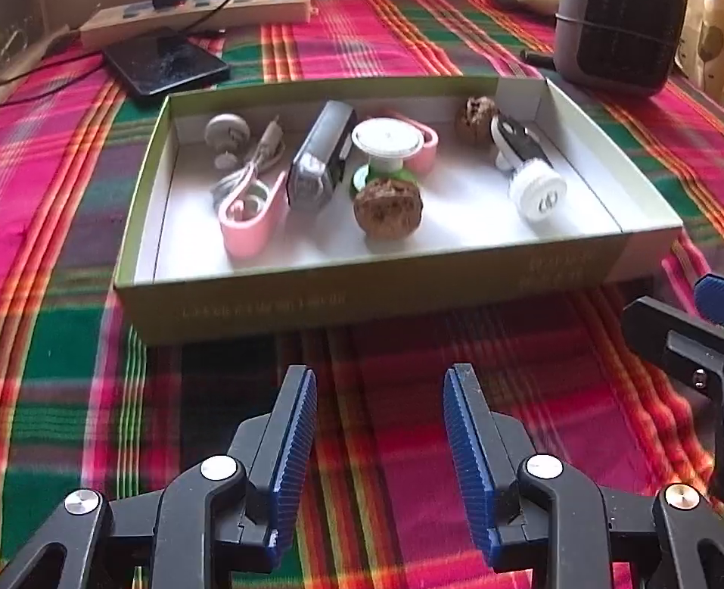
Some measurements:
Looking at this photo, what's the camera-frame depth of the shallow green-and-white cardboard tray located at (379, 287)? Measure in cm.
Roughly 16.5 cm
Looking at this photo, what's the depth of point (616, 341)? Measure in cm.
Roughly 18.0 cm
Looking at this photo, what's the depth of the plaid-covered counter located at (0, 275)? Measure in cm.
Roughly 18.9 cm
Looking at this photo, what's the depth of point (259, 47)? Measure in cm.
Roughly 36.0 cm
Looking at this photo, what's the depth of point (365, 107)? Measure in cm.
Roughly 26.1 cm
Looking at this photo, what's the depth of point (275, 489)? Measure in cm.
Roughly 7.7 cm
